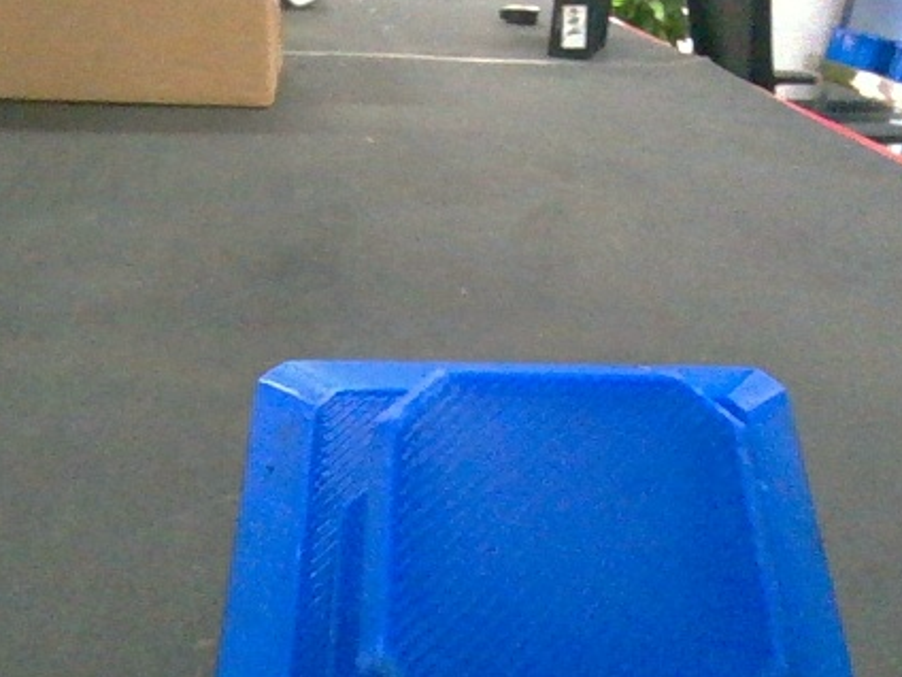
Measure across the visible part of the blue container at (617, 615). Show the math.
Real span ≈ 4.7 cm
Edge pixels: (226, 615), (837, 615)
Span in pixels = 837 - 226 = 611 px
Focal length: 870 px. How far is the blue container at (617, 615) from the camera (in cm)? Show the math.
Distance = focal length × real span / span in pixels = 870 × 4.7 / 611 = 6.7 cm
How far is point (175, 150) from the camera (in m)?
0.94
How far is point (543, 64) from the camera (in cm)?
145.3
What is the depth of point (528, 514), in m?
0.07
